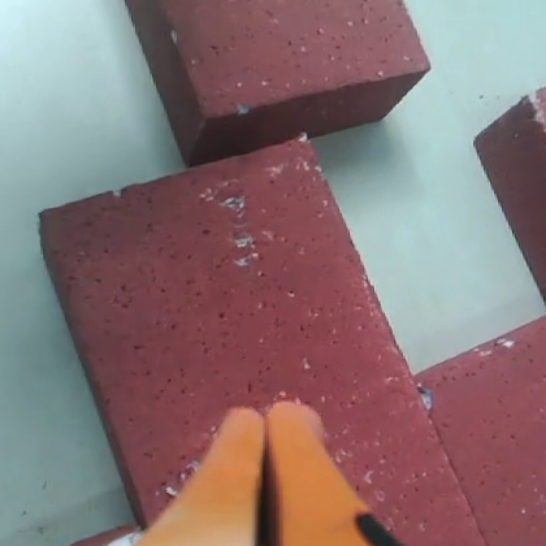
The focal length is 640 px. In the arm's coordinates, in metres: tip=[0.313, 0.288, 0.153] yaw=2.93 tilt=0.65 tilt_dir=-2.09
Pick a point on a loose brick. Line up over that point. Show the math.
Loose brick: at (273, 59)
Going straight down, the gripper lands at: (187, 451)
Offset right in the picture: about 0.030 m
Offset up in the picture: about 0.168 m
Picture right, in the arm's axes = (cos(yaw), sin(yaw)) = (cos(2.93), sin(2.93)) = (-0.978, 0.210)
Picture up, in the arm's axes = (-sin(yaw), cos(yaw)) = (-0.210, -0.978)
Move = offset right * picture right + offset up * picture up = 0.030 * (-0.978, 0.210) + 0.168 * (-0.210, -0.978) = (-0.065, -0.158) m
New position = tip + move = (0.313, 0.288) + (-0.065, -0.158) = (0.248, 0.130) m
Length of the move = sqrt((-0.065)^2 + (-0.158)^2) = 0.171 m
Already lined up (within 0.02 m)? 0.171 >= 0.02, so no
